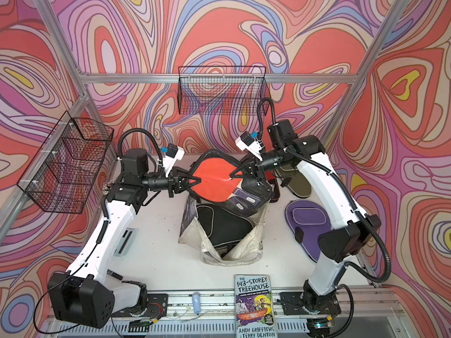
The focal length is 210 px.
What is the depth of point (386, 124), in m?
0.778
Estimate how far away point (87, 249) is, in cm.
43.1
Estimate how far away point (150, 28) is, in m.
0.788
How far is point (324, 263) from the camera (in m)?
0.572
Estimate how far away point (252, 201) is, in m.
0.713
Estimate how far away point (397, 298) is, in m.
0.758
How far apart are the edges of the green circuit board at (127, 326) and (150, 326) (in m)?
0.074
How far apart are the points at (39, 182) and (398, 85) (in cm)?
123.4
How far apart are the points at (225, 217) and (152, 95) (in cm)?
65.1
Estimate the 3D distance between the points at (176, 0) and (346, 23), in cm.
62.4
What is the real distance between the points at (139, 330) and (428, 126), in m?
1.130
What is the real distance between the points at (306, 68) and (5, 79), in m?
1.062
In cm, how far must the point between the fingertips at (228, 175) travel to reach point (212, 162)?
7.6
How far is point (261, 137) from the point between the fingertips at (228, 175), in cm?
15.6
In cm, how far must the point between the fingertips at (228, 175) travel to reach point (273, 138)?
17.5
